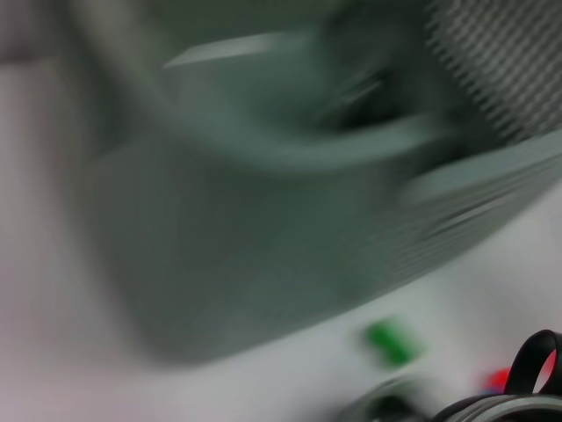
which one closer to camera, pixel (71, 283) or pixel (356, 33)? Answer in a sentence. I'd say pixel (71, 283).
I want to know how far pixel (62, 241) is from the camera. Tell me briefly. 0.333 metres or so.
Find the depth of pixel (37, 354). Answer in a sentence. The camera is 0.291 metres from pixel (37, 354).
